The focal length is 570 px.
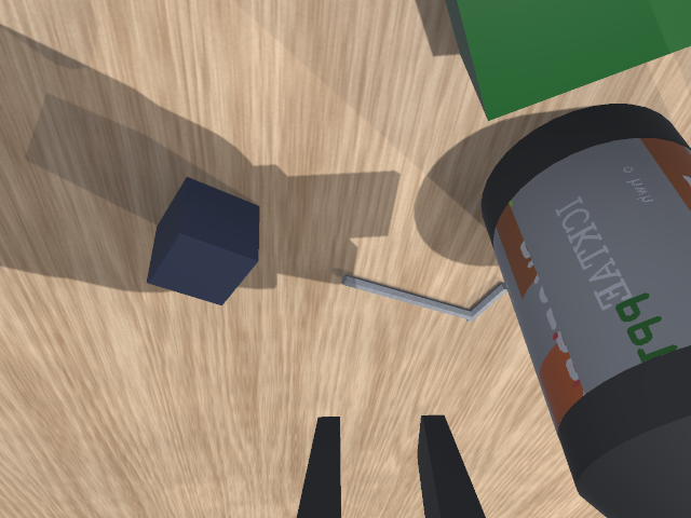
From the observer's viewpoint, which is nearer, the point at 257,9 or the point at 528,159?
the point at 257,9

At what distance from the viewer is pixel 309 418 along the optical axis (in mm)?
273

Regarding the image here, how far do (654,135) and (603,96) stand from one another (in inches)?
0.65

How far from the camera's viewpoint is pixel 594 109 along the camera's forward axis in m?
0.149

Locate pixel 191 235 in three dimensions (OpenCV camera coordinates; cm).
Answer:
(-3.9, -0.6, 14.4)

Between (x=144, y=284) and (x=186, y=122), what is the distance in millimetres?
68

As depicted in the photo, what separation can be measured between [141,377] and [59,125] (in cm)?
12.3

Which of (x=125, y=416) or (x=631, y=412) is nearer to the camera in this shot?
(x=631, y=412)

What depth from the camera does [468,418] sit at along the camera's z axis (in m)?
0.288

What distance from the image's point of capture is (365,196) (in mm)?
168

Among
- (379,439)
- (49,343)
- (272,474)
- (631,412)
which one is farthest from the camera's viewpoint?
(272,474)

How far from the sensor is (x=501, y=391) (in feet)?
0.883

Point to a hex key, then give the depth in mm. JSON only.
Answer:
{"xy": [424, 300], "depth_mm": 205}

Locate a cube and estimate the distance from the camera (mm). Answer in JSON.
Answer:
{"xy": [205, 243], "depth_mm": 145}

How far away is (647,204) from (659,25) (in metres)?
0.038

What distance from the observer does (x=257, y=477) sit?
1.061 feet

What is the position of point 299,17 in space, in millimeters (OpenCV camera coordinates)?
(-10, -53, 126)

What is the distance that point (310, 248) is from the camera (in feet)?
0.600

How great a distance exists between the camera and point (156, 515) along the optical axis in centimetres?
35.6

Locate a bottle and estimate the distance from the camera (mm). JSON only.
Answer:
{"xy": [605, 297], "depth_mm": 119}
